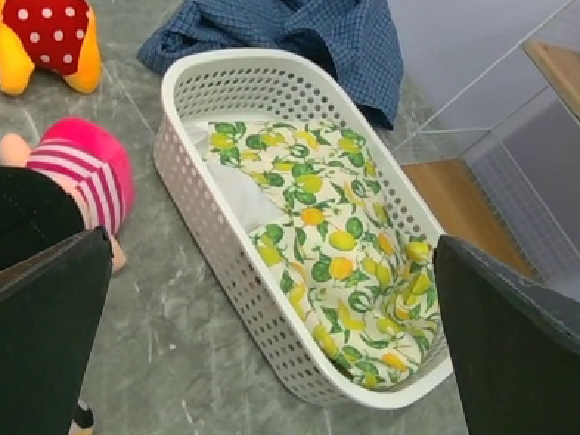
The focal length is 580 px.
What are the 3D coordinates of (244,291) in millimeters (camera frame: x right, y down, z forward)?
(-37, 60, 479)

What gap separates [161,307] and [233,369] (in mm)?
78

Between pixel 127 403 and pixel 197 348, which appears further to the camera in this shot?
pixel 197 348

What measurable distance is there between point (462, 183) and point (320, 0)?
0.33m

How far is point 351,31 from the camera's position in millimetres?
729

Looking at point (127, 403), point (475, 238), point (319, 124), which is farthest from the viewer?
point (475, 238)

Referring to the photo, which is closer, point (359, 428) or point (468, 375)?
point (468, 375)

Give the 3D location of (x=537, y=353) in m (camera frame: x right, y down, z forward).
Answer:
(0.037, 0.020, 0.087)

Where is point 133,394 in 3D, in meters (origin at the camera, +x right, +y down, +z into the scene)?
(-0.113, 0.128, 0.428)

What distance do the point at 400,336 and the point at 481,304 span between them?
0.40 meters

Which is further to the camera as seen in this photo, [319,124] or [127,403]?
[319,124]

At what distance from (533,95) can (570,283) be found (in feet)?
0.89

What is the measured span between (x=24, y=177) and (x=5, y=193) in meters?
0.02

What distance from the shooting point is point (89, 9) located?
0.51m

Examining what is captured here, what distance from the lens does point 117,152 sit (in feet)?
1.44

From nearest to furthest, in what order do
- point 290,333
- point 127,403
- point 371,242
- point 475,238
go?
point 127,403 < point 290,333 < point 371,242 < point 475,238

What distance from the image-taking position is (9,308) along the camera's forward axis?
0.326 feet

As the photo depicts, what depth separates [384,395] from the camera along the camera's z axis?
17.35 inches

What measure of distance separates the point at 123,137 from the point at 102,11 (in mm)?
174

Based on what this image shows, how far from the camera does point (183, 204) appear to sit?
511 mm

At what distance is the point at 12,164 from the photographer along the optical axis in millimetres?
407

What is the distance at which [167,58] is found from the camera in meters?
0.59

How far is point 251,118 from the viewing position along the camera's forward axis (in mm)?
648
